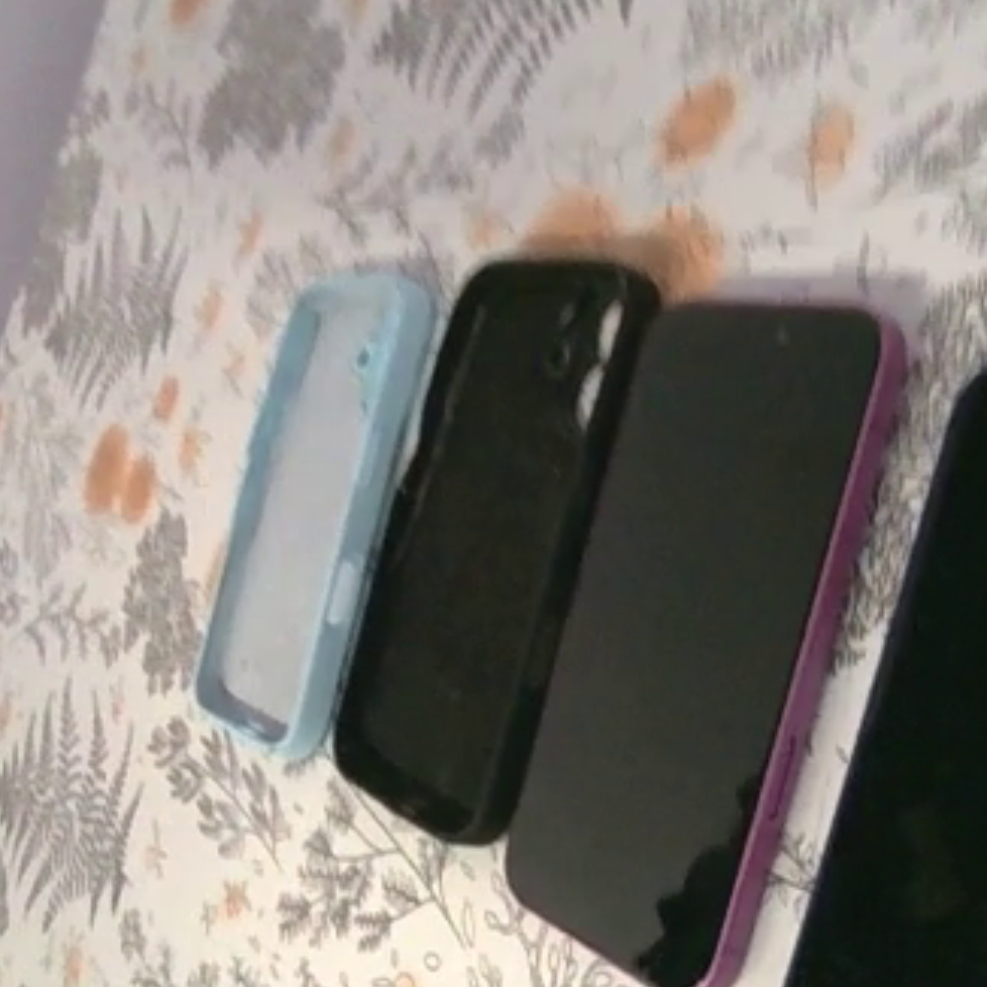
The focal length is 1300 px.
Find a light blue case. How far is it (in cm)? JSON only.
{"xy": [358, 334], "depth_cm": 42.3}
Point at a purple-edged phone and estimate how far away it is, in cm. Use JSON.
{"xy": [758, 416], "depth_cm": 27.6}
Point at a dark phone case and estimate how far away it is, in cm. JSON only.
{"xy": [482, 540], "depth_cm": 34.9}
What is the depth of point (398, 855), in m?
0.358
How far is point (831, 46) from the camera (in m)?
0.294
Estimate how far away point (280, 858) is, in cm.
40.3
